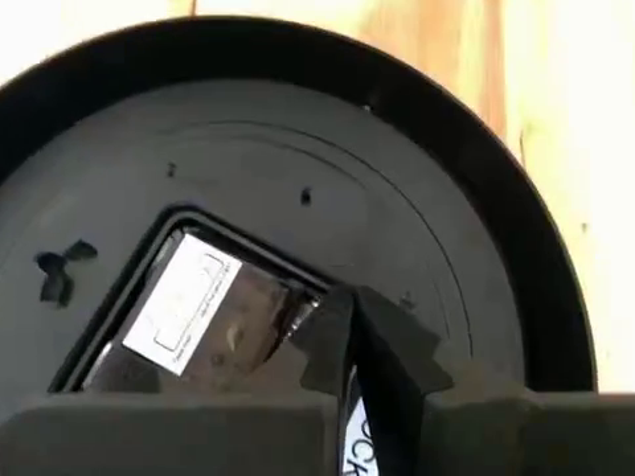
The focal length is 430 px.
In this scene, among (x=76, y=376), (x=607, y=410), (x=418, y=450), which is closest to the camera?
(x=607, y=410)

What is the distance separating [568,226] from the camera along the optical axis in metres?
0.154

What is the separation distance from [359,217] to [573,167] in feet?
0.278

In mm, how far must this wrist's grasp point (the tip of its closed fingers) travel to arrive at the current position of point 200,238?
59

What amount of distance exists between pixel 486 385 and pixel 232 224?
0.100m

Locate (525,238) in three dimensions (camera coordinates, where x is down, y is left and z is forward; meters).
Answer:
(0.000, -0.071, 0.147)

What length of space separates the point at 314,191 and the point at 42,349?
0.336ft

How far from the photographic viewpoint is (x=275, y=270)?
0.135 m

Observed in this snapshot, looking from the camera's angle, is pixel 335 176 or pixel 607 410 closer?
pixel 607 410

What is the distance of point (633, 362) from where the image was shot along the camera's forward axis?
14.4cm

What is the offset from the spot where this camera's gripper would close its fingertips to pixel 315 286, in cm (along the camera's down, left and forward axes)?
(-0.4, 1.1, 2.3)

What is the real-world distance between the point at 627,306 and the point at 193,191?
155mm

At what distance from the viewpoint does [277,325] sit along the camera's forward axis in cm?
12.9

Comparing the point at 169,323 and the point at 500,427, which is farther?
the point at 169,323

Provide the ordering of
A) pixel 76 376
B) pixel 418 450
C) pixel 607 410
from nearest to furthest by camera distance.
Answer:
pixel 607 410 → pixel 418 450 → pixel 76 376

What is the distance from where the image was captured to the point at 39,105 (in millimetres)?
142

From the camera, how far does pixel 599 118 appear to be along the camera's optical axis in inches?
6.45

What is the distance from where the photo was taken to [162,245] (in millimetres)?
137

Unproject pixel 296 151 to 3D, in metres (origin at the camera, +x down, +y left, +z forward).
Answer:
(-0.030, 0.007, 0.150)

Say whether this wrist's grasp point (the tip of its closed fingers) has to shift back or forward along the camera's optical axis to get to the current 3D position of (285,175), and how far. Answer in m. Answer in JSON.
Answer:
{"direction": "forward", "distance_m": 0.039}

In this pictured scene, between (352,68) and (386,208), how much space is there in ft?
0.163

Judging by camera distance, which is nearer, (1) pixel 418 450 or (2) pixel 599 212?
(1) pixel 418 450

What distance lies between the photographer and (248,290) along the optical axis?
132 mm

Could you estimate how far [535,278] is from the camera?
0.146 metres

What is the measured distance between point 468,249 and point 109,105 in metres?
0.136

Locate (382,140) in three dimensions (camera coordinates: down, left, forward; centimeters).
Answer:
(-3.5, -2.3, 15.3)

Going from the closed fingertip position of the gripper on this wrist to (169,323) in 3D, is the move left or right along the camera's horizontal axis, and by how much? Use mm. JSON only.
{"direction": "left", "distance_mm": 55}
